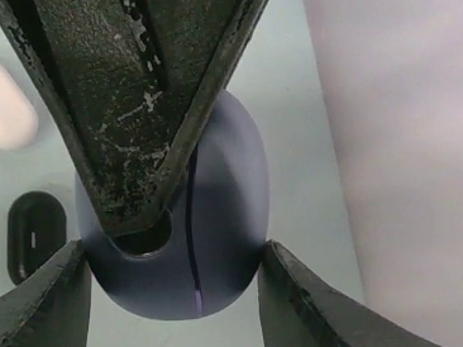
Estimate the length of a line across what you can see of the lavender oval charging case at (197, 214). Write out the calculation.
Actual size ≈ 5.0 cm
Edges: (94, 277), (267, 173)
Size in the image = √((267 − 94)² + (277 − 173)²) = 202 px
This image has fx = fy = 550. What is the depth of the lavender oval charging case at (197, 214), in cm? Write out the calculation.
Distance from the camera = focal length × actual size / size in the image = 550 × 5.0 / 202 = 13.6 cm
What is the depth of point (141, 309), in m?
0.14
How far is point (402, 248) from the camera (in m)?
0.54
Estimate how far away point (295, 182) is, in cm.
54.1
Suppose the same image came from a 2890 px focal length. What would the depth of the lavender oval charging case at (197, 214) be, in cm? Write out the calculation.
Distance from the camera = focal length × actual size / size in the image = 2890 × 5.0 / 202 = 71.5 cm
